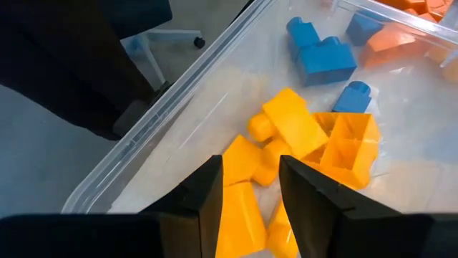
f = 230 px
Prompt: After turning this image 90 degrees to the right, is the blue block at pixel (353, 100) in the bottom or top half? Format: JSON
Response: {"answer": "bottom"}

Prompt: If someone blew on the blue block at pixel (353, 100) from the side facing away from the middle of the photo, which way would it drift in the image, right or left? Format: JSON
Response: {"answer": "left"}

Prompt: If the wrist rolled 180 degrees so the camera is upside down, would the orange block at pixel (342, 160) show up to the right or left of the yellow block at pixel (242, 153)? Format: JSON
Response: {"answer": "left"}

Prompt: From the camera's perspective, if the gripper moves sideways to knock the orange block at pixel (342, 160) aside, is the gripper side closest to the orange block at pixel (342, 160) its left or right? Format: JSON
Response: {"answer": "right"}

